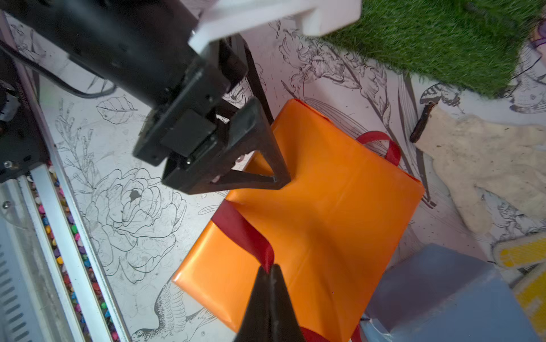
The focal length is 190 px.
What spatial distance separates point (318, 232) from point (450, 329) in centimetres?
15.6

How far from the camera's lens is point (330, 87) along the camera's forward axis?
0.293m

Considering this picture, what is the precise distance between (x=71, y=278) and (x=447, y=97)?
0.583 m

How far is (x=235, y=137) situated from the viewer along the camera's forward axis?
9.7cm

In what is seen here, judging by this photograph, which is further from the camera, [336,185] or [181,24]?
[336,185]

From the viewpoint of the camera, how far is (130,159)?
274 millimetres

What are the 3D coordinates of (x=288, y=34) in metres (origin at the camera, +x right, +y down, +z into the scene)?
(0.032, -0.196, 0.304)

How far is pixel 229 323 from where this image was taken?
0.478 feet

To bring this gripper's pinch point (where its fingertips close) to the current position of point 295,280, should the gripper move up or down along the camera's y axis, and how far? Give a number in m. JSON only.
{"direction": "down", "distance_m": 0.031}

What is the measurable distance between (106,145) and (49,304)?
0.658 ft

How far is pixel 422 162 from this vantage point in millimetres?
279

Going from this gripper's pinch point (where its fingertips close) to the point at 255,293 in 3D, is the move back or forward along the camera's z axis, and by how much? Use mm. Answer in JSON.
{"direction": "back", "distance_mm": 20}

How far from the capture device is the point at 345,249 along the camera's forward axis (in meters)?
0.153

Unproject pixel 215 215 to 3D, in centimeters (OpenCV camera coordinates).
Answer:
(-4.2, 3.5, 15.2)

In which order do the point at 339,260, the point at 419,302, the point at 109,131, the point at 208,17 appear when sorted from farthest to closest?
the point at 109,131, the point at 419,302, the point at 339,260, the point at 208,17

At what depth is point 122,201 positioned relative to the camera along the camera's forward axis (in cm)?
26.5

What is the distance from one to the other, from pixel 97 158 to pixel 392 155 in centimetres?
42.4

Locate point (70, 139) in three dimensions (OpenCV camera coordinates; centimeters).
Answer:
(-28.6, -3.8, 27.7)

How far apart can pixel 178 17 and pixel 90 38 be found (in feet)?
0.126

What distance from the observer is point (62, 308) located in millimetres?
245

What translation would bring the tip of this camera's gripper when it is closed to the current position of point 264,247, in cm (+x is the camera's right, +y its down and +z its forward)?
(-0.3, 0.4, 4.7)

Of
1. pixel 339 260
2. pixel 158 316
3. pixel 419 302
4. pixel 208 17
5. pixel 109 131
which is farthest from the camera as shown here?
pixel 109 131

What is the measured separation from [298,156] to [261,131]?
0.075 m

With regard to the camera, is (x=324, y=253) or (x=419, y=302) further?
(x=419, y=302)

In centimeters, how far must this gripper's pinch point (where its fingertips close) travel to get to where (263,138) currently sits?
6.5

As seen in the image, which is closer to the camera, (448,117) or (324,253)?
(324,253)

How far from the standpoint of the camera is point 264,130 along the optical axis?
9.5 cm
